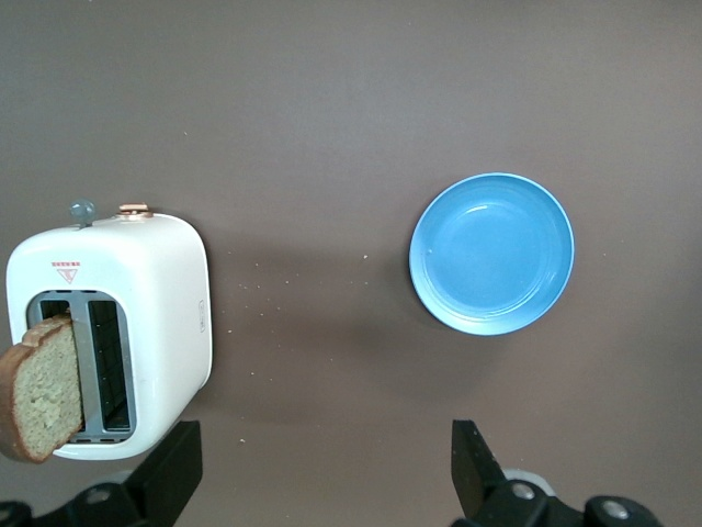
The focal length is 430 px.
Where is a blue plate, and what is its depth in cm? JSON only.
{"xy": [494, 247], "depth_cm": 52.7}
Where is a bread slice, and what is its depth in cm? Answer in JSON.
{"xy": [40, 383], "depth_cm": 34.2}
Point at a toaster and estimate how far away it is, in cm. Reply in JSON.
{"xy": [127, 273], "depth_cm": 36.5}
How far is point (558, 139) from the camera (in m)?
0.51
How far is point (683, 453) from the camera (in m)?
0.60
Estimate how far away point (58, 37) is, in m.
0.48
